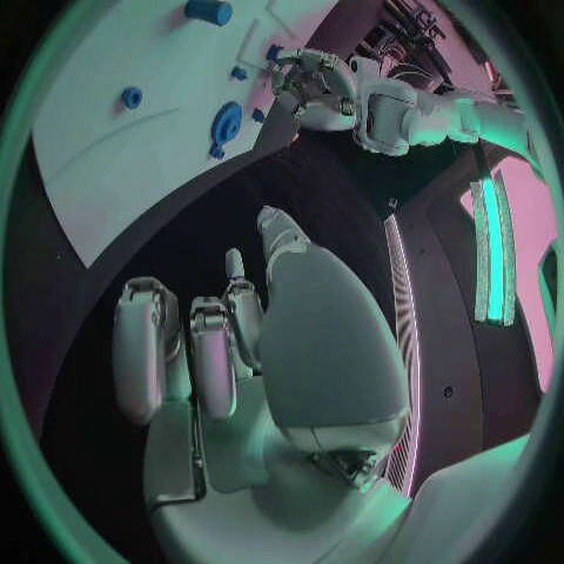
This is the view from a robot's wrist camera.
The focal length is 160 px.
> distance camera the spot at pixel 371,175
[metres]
1.995 m
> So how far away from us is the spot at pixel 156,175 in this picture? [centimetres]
15.0 cm
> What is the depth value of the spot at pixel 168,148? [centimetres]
14.0 cm
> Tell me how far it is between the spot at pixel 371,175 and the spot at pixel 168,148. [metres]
2.713 m
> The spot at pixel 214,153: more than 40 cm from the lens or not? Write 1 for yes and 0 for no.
0
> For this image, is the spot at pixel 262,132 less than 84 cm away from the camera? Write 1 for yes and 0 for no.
1
